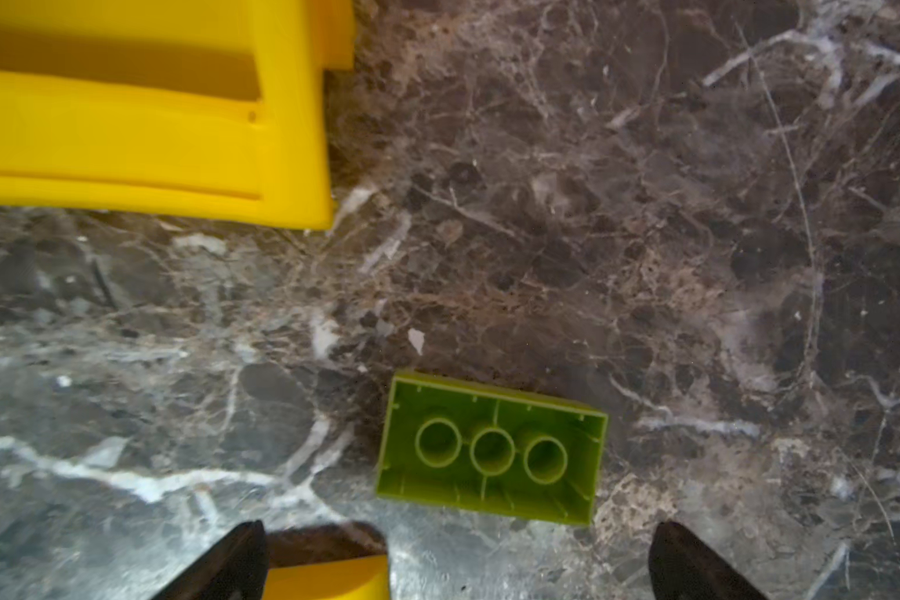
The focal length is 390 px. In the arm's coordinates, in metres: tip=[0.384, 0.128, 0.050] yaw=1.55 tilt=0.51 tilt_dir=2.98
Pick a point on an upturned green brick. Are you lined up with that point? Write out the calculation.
Upturned green brick: pixel (491, 448)
Going straight down, the gripper lands at: (447, 511)
Offset right in the picture ~ 0.015 m
Offset up in the picture ~ 0.015 m
Picture right, in the arm's axes = (cos(yaw), sin(yaw)) = (cos(1.55), sin(1.55)) = (0.021, 1.000)
Picture up, in the arm's axes = (-sin(yaw), cos(yaw)) = (-1.000, 0.021)
Move = offset right * picture right + offset up * picture up = 0.015 * (0.021, 1.000) + 0.015 * (-1.000, 0.021) = (-0.015, 0.015) m
Target = tip + move = (0.384, 0.128) + (-0.015, 0.015) = (0.369, 0.143) m
Length of the move = sqrt((-0.015)**2 + 0.015**2) = 0.021 m
Lined up (within 0.02 m)? 0.021 >= 0.02, so no
